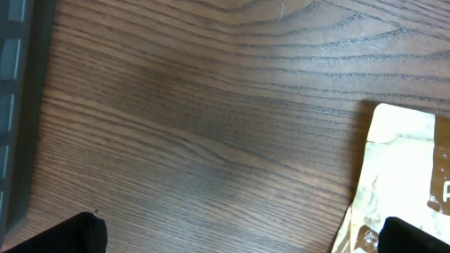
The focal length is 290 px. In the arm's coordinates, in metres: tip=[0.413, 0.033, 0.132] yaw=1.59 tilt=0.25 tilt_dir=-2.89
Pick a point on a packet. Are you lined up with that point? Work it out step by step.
Packet: pixel (438, 180)
Where the gripper would land: (249, 133)
Error right in the picture ≈ 0.128 m
Error up in the picture ≈ -0.021 m
Picture right, in the arm's axes = (cos(yaw), sin(yaw)) = (cos(1.59), sin(1.59)) = (-0.019, 1.000)
Picture up, in the arm's axes = (-sin(yaw), cos(yaw)) = (-1.000, -0.019)
Move = error right × picture right + error up × picture up = 0.128 × (-0.019, 1.000) + (-0.021) × (-1.000, -0.019) = (0.019, 0.128) m
Goal = tip + move = (0.413, 0.033) + (0.019, 0.128) = (0.432, 0.161) m
Distance to move = √(0.019² + 0.128²) = 0.129 m
Lined up (within 0.02 m)? 0.129 ≥ 0.02, so no
